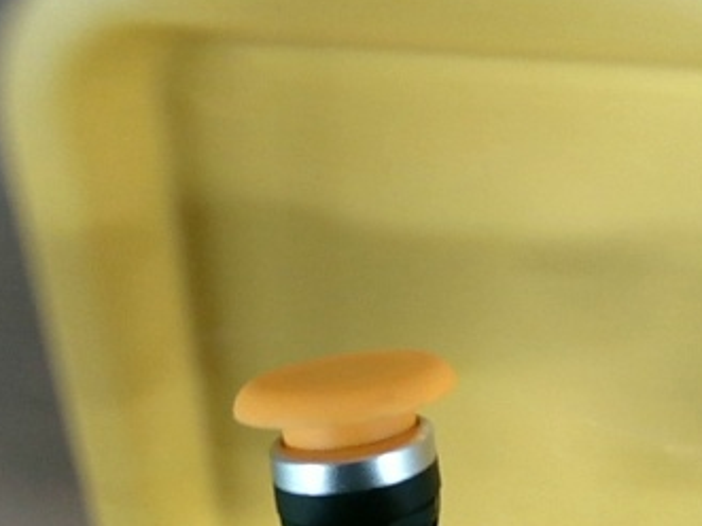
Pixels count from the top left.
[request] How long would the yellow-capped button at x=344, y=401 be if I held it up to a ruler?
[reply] approximately 4.0cm
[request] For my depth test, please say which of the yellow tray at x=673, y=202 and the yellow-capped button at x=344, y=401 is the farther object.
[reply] the yellow tray
